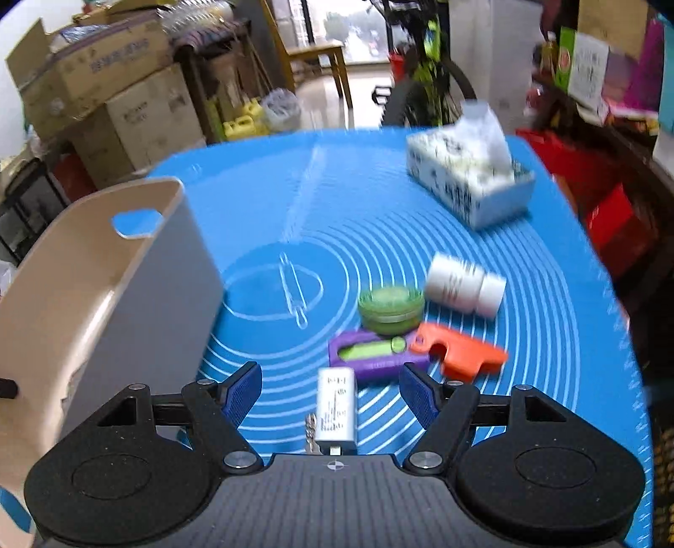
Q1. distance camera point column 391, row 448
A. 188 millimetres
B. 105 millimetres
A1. A.

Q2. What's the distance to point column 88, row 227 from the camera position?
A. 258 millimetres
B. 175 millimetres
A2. A.

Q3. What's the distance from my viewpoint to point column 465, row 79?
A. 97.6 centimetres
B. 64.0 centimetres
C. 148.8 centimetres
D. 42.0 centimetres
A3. A.

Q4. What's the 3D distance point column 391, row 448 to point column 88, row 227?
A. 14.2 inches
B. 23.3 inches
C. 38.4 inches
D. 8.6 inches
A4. A.

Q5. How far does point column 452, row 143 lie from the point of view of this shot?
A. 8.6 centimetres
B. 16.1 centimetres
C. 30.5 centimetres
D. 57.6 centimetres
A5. C.

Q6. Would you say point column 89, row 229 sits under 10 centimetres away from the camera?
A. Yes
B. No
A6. B.

